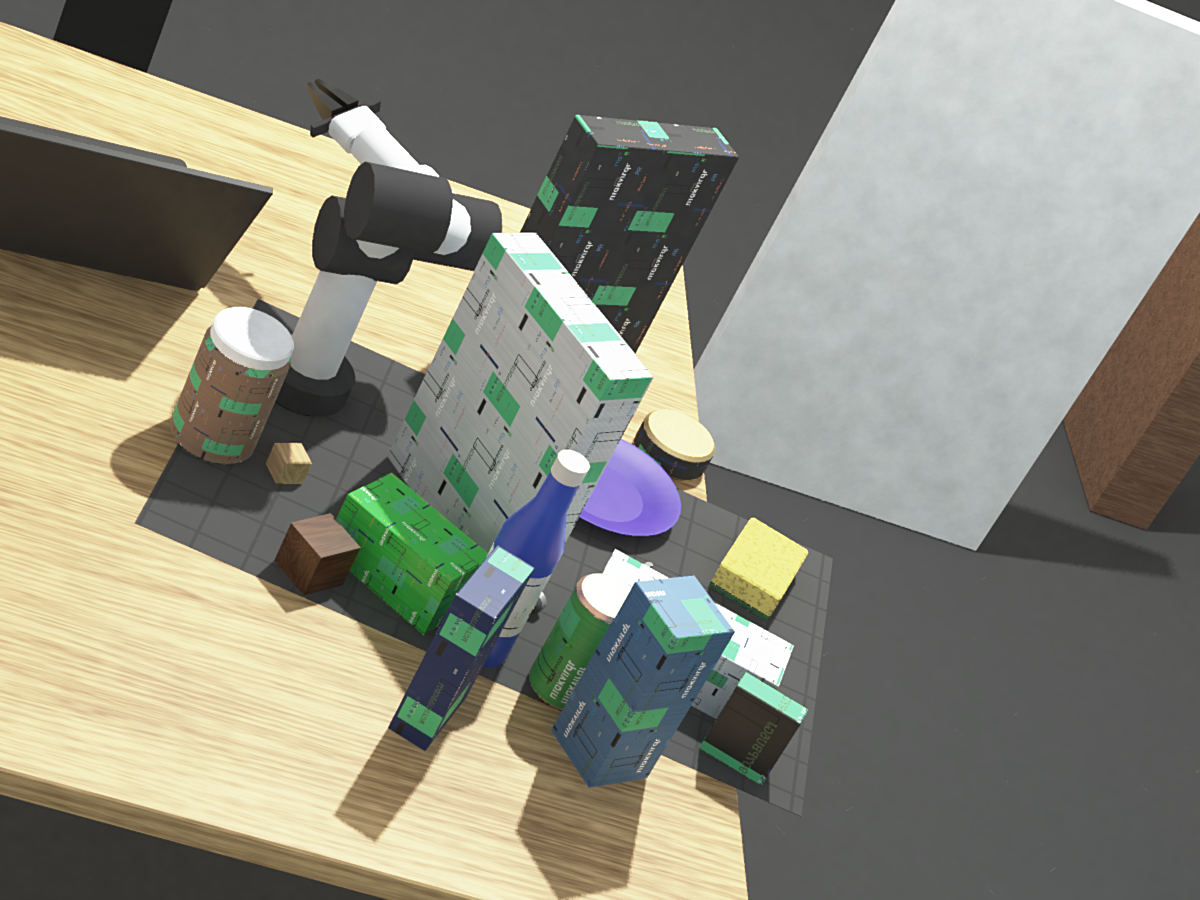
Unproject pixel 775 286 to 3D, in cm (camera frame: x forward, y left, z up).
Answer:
(383.5, -27.1, 25.2)

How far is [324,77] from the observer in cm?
450.5

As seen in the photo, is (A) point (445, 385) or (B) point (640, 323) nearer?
(A) point (445, 385)

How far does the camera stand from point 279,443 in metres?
2.387

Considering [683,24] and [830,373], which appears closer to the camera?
[830,373]

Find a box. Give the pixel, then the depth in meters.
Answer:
[753,728], 2.308 meters

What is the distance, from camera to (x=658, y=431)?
8.753 ft

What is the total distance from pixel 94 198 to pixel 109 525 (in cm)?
35.8

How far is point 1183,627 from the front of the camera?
167.45 inches

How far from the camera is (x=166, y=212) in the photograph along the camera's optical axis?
2434mm

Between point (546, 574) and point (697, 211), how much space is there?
23.20 inches

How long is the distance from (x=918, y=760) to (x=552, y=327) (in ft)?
5.153

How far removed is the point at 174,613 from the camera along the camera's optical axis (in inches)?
86.05

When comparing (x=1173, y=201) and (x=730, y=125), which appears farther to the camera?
(x=730, y=125)

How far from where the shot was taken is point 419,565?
2278 mm

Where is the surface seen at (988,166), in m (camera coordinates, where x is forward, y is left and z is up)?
(3.718, -0.582, 0.424)

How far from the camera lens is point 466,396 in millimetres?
2386

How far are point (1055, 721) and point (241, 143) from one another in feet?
5.612
